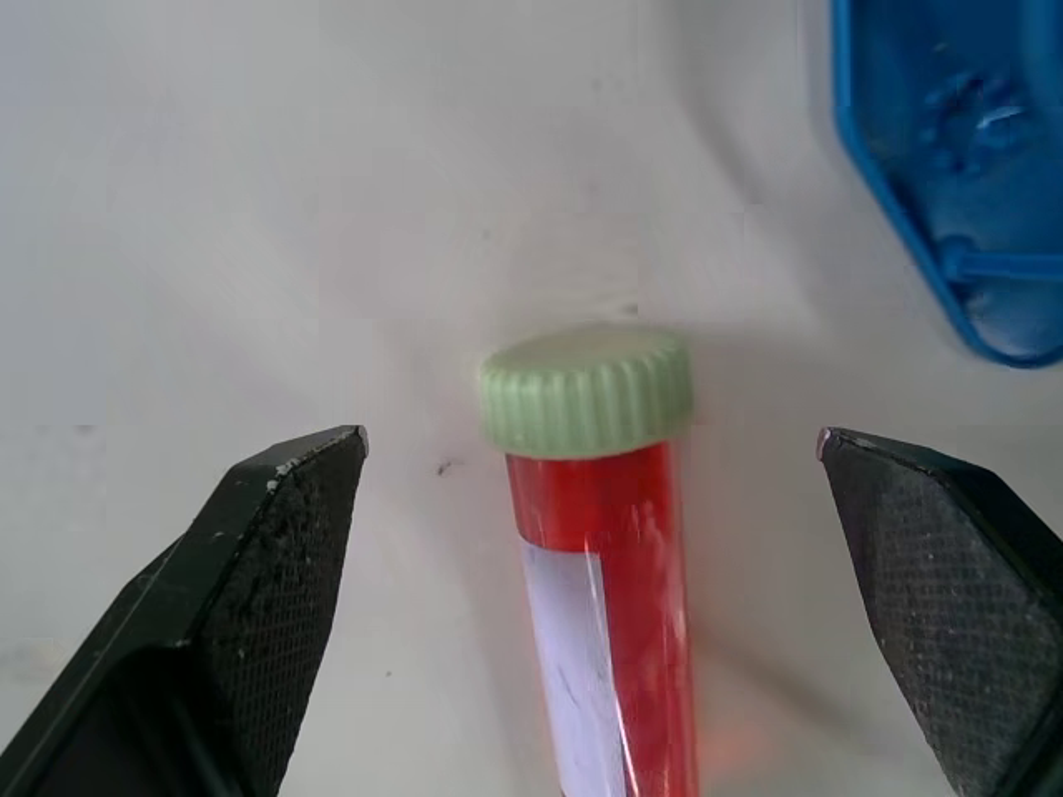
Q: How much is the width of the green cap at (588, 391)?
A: 3.5 cm
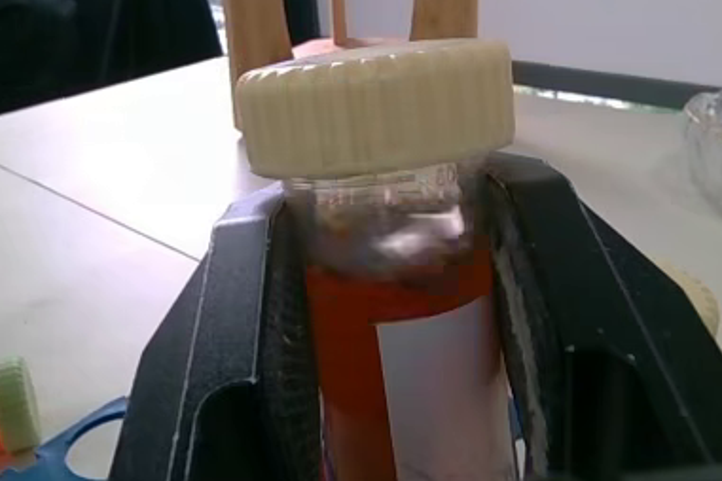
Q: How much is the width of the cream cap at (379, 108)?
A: 1.3 cm
